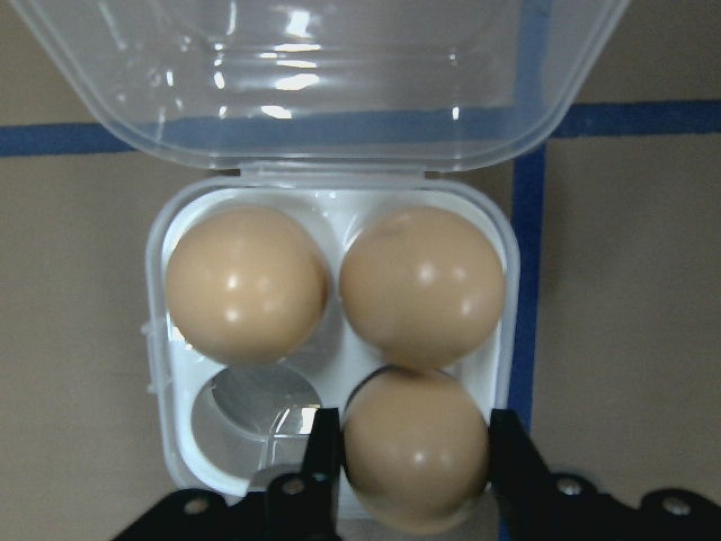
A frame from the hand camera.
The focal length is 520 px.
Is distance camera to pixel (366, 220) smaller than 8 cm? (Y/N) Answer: N
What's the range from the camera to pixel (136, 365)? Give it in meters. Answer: 0.191 m or so.
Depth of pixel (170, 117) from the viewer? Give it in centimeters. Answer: Roughly 16.9 cm.
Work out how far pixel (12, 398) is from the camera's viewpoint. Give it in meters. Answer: 0.197 m, roughly.
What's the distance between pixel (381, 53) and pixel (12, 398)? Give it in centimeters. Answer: Roughly 18.4 cm.
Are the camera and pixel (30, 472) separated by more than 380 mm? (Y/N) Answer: N
